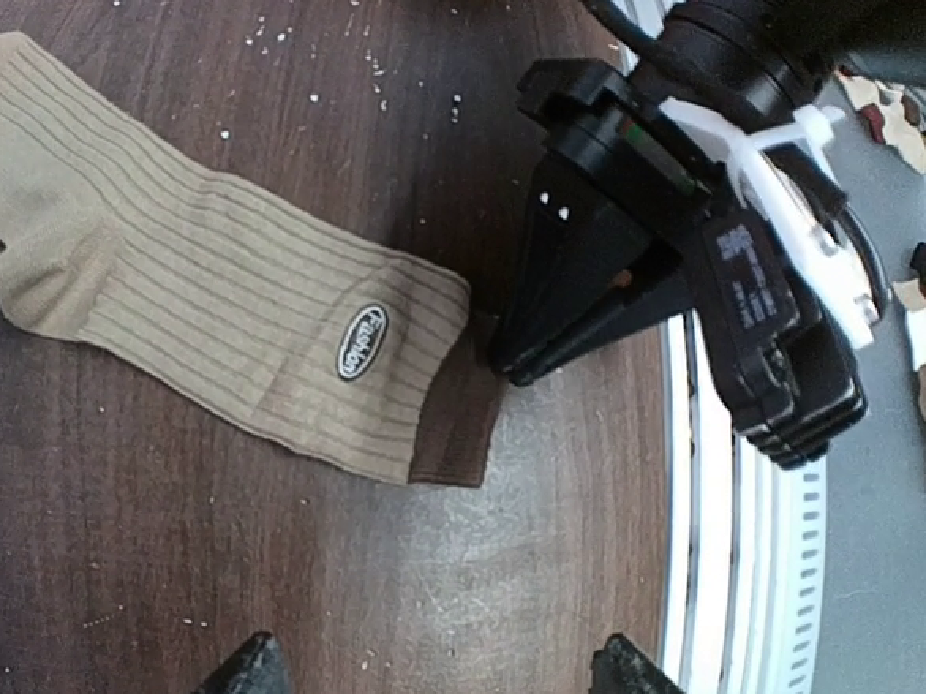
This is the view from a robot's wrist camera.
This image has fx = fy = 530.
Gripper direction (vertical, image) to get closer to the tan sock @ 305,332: up.
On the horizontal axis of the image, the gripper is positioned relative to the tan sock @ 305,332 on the right.
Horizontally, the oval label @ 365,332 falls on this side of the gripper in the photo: left
